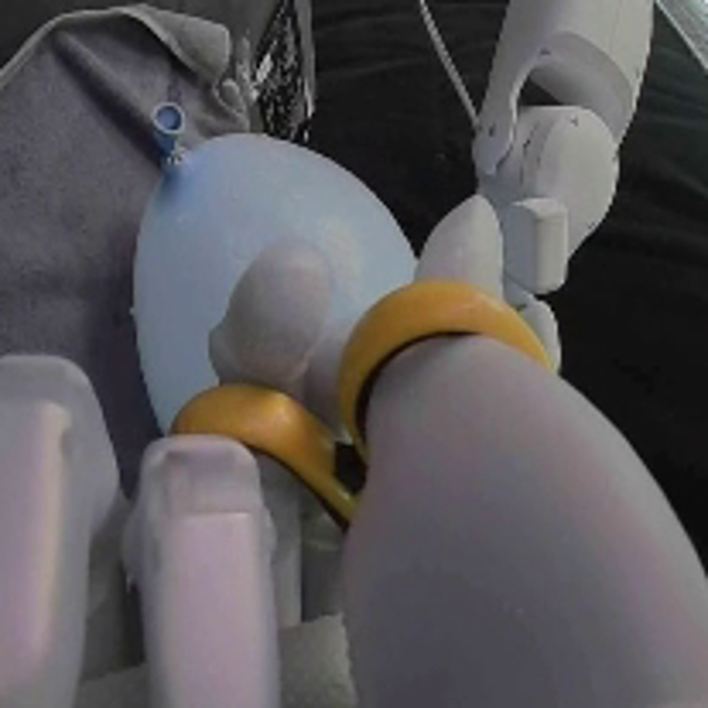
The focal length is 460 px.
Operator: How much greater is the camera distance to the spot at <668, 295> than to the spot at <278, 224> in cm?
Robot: 80.6 centimeters
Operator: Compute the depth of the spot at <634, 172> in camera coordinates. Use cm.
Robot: 121.0 centimeters
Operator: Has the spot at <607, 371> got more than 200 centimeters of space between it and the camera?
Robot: no
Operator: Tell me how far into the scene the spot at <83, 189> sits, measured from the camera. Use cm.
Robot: 19.6 centimeters
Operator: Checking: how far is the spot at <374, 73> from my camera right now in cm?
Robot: 140.3 centimeters
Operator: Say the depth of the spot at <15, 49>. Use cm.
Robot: 14.3 centimeters
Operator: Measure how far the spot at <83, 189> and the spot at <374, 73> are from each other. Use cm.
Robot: 139.0 centimeters
